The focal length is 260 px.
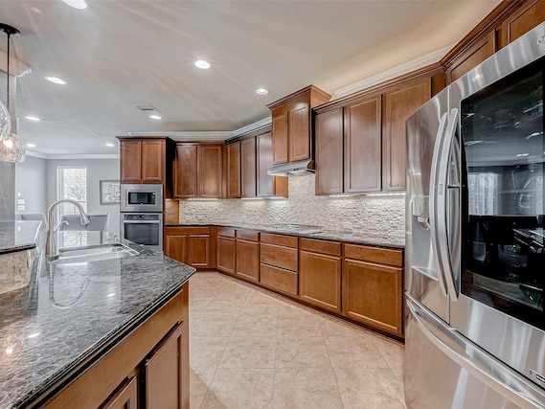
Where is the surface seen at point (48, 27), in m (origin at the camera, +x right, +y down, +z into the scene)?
(-1.87, -1.48, 2.30)

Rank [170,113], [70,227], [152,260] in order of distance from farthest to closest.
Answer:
1. [70,227]
2. [170,113]
3. [152,260]

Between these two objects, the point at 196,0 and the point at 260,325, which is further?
the point at 260,325

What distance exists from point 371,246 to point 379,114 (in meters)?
1.41

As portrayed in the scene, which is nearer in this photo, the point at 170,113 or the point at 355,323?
the point at 355,323

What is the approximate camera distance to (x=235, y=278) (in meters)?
4.50

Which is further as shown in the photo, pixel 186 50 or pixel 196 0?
pixel 186 50

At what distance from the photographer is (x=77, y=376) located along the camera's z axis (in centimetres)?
68

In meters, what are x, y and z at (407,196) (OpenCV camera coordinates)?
(0.88, -0.05, 1.68)

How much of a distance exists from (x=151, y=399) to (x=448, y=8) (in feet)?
9.98

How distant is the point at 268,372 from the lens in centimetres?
203

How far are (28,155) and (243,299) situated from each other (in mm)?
8133

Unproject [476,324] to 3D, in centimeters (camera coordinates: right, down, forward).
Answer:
(78, 45, 97)

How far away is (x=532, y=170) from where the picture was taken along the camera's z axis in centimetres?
80

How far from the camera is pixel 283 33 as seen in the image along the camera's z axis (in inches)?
90.9

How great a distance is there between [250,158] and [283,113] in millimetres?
1202

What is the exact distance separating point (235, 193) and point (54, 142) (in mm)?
5198

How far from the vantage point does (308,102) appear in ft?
11.0

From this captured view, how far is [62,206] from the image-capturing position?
843 centimetres

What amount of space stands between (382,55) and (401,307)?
2457 mm

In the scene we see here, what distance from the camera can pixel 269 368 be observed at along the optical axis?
2075 millimetres

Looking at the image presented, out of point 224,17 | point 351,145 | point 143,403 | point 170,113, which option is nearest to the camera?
point 143,403

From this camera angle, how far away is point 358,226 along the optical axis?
10.8 ft
